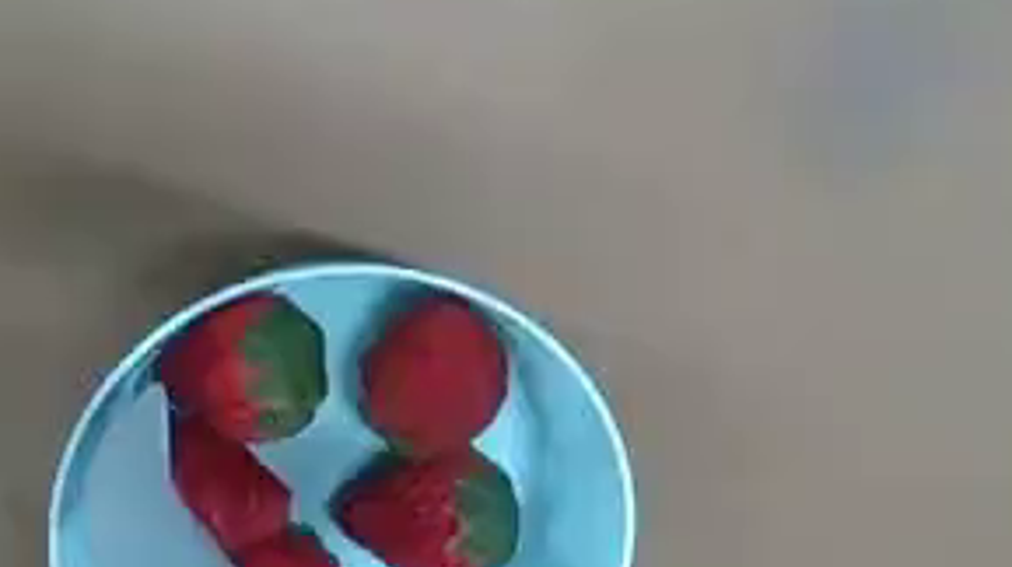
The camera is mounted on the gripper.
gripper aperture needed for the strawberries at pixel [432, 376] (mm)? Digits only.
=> 28
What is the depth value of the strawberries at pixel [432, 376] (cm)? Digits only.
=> 28.4
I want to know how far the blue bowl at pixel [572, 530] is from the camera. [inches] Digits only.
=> 11.8
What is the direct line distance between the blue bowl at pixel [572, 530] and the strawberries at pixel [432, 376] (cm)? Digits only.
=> 4.9
